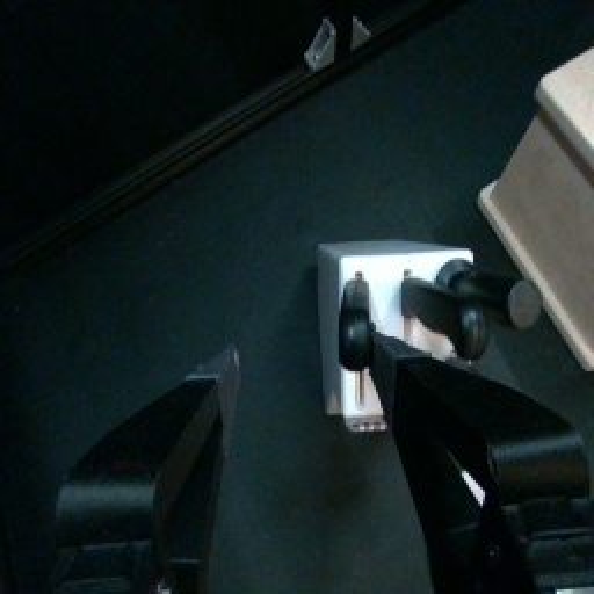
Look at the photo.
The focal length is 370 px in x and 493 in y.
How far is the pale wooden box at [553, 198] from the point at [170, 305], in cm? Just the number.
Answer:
32.5
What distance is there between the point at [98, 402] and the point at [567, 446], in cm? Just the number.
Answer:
32.3
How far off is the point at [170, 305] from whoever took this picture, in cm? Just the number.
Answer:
32.8
